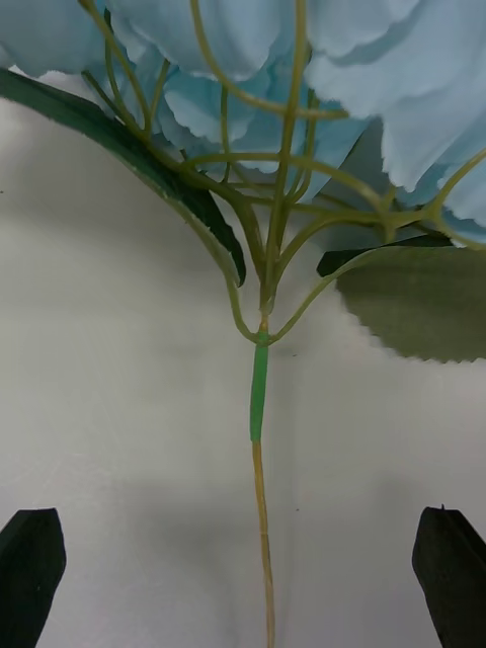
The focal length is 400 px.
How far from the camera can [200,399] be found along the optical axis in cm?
14.5

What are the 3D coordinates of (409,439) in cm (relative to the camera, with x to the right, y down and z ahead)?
(6.5, 4.4, 15.2)

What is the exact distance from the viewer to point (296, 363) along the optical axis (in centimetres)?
14.4

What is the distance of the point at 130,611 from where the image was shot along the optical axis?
0.158 meters

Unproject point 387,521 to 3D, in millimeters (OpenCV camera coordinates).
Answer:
(58, 79, 157)

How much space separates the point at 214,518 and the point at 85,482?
0.166 feet

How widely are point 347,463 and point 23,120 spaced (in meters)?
0.165

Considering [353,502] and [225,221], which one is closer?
[225,221]

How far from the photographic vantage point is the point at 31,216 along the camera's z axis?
0.132 meters

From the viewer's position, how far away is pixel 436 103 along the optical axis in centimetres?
6.8

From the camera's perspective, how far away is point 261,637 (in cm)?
16.3

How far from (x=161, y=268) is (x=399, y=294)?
0.084 metres

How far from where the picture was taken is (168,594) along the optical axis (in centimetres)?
15.7

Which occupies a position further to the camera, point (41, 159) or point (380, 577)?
point (380, 577)

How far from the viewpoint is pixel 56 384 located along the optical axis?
0.463 feet

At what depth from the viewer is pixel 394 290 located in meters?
0.141

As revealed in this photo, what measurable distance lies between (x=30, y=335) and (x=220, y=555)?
0.110 m

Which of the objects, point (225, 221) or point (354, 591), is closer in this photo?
point (225, 221)

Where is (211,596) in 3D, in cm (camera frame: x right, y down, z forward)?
(-1.2, 11.0, 15.8)

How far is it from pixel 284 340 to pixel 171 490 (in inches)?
2.80

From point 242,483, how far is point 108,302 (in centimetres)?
8.4
